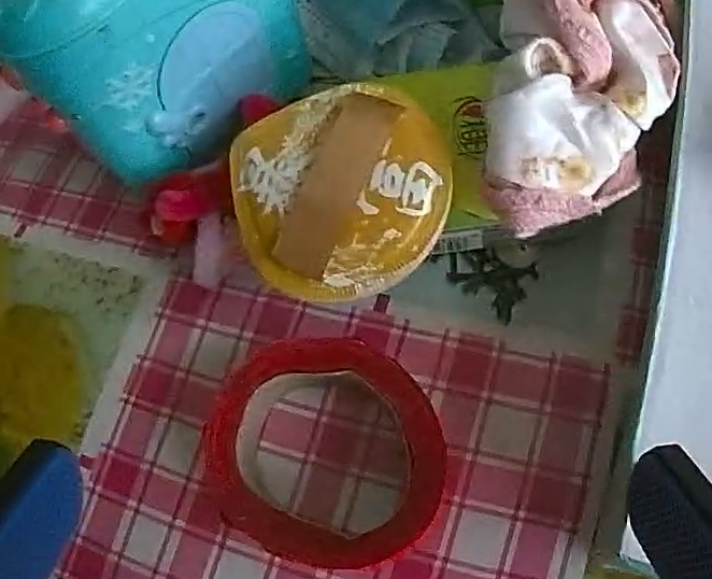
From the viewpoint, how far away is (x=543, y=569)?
138 mm

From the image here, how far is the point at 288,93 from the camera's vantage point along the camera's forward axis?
196 mm

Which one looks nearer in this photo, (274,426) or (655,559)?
(655,559)

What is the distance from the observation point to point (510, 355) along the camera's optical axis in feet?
0.525

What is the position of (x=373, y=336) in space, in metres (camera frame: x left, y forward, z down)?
(-0.005, 0.168, 0.012)

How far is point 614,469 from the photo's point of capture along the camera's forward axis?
145 mm

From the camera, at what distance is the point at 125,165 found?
0.164 metres

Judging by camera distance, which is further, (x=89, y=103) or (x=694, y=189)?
(x=694, y=189)

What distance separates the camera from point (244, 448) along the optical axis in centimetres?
15.8

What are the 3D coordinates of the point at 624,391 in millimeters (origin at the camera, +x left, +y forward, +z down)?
(-66, 152, 25)

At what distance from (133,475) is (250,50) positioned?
0.117 meters

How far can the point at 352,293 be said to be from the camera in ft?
0.467

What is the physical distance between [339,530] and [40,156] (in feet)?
0.531

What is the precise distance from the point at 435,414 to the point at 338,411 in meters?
0.024

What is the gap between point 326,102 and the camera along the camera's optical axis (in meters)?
0.148

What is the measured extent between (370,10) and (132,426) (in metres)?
0.138

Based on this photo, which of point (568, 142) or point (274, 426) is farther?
point (274, 426)

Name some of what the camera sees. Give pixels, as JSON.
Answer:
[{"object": "red ring", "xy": [328, 452]}]
